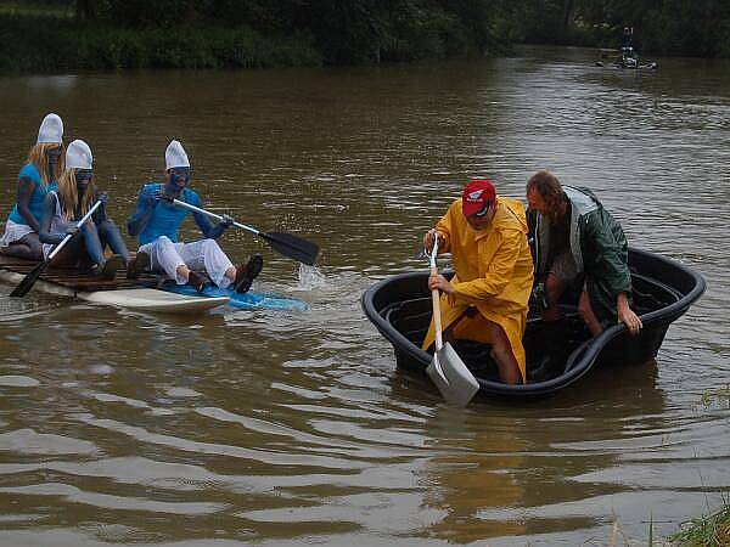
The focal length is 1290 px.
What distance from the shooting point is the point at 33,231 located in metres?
10.5

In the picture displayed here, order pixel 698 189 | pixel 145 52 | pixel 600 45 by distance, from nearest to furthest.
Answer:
pixel 698 189 < pixel 145 52 < pixel 600 45

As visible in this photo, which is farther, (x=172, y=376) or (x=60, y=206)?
(x=60, y=206)

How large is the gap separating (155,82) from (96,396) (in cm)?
2634

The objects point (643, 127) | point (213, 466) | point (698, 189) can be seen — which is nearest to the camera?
point (213, 466)

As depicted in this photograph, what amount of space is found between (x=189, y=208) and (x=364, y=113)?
16687mm

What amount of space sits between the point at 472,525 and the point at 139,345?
3.84m

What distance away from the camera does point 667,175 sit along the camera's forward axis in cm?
1775

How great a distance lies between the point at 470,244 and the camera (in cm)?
772

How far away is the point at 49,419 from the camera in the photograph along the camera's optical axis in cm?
688

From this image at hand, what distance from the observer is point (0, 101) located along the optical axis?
2550 cm

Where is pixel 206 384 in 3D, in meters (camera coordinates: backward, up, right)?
(-7.76, -0.67, -0.96)

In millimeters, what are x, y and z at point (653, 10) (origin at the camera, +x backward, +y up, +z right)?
(-66750, 13671, 14997)

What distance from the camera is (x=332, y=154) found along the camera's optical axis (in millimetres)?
19656

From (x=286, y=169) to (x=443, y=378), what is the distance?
35.8ft

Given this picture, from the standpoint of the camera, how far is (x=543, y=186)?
7.54 meters

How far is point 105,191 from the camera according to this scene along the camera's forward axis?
15.1 m

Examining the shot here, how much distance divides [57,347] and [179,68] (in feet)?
102

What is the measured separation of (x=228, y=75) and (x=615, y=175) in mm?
20711

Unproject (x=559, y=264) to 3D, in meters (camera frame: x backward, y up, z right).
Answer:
(-8.16, 0.06, 1.23)

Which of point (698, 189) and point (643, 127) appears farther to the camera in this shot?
point (643, 127)

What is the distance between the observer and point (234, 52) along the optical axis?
133 ft

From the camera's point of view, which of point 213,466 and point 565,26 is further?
point 565,26
